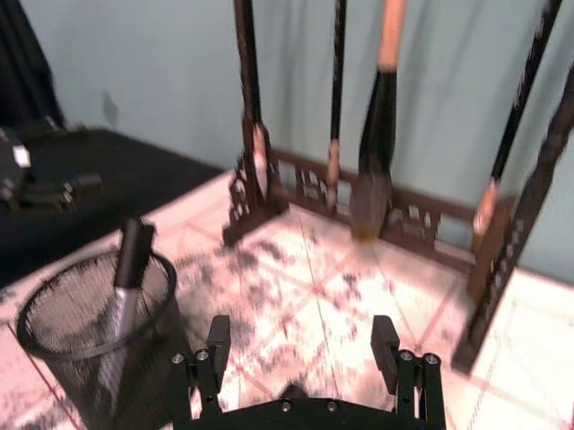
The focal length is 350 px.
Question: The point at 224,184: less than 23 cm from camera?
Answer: no

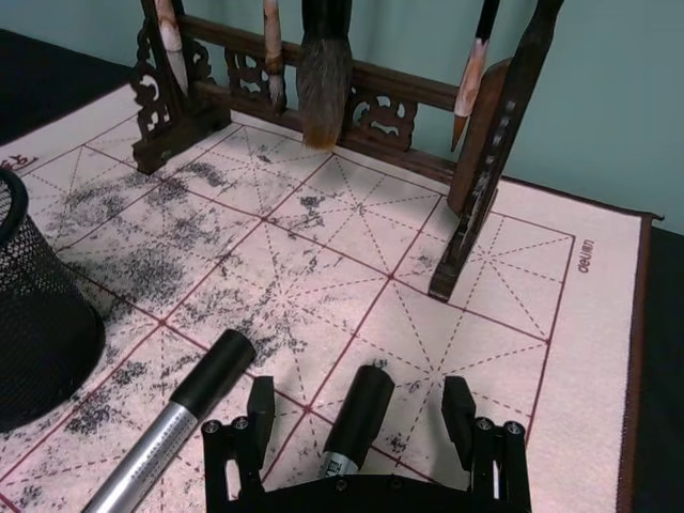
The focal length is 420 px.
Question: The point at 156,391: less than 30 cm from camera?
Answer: yes

